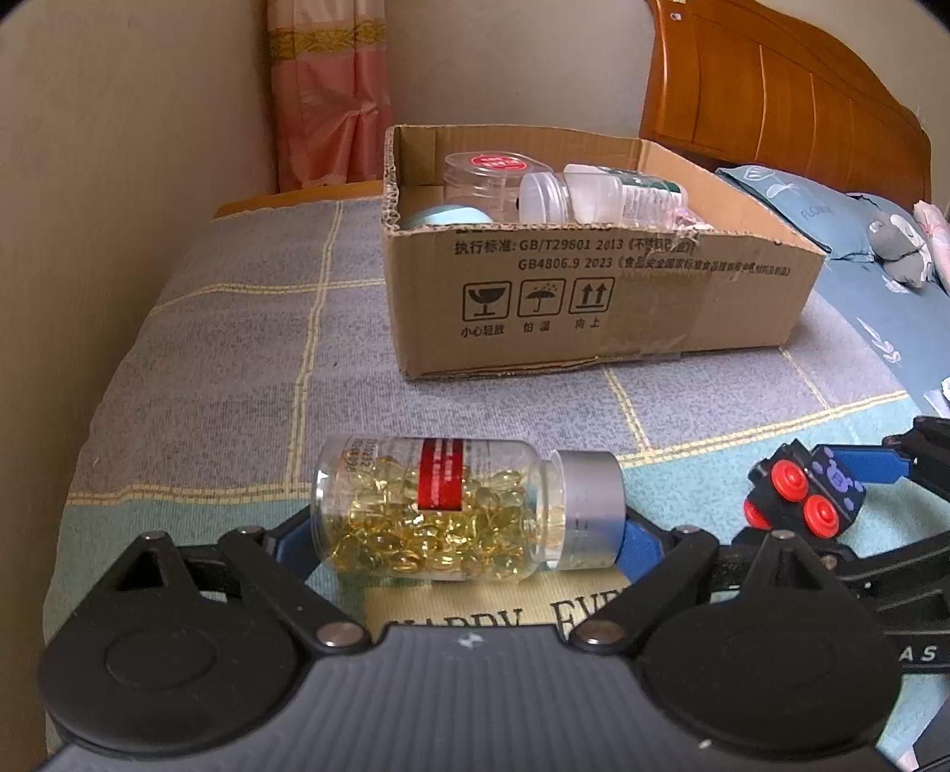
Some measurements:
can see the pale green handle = no
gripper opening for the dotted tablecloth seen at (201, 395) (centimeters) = not in view
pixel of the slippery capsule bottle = (439, 513)
